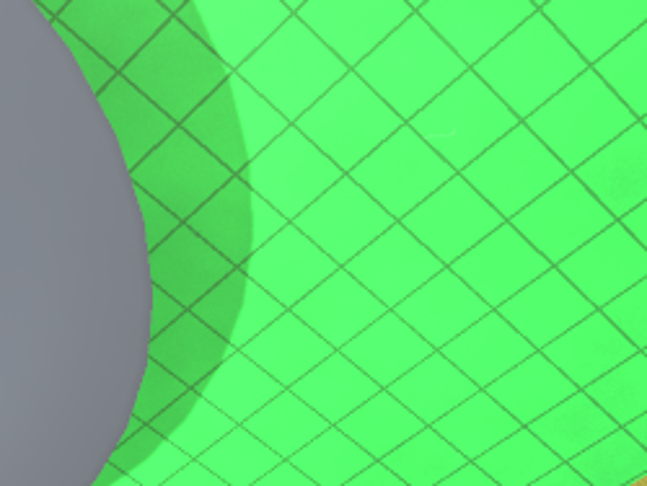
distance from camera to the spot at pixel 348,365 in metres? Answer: 0.256
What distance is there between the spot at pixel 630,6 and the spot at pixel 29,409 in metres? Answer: 0.199
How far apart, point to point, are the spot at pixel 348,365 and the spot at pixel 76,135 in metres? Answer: 0.116
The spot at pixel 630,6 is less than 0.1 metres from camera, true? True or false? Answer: false
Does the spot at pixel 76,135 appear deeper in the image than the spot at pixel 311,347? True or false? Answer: false
